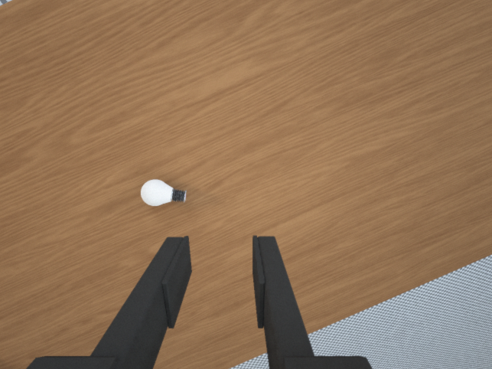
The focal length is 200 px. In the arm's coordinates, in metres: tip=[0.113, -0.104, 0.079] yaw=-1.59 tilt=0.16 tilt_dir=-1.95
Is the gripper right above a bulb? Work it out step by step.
Bulb: at (161, 193)
Where the gripper would land: (214, 182)
Error right in the image ≈ -0.052 m
Error up in the image ≈ 0.001 m
Image right, in the arm's axes = (cos(yaw), sin(yaw)) = (cos(-1.59), sin(-1.59)) = (-0.019, -1.000)
Image up, in the arm's axes = (-sin(yaw), cos(yaw)) = (1.000, -0.019)
Move = error right × image right + error up × image up = -0.052 × (-0.019, -1.000) + 0.001 × (1.000, -0.019) = (0.002, 0.052) m
Goal = tip + move = (0.113, -0.104) + (0.002, 0.052) = (0.115, -0.052) m
Distance to move = √(0.002² + 0.052²) = 0.052 m
Lined up (within 0.02 m)? 0.052 ≥ 0.02, so no
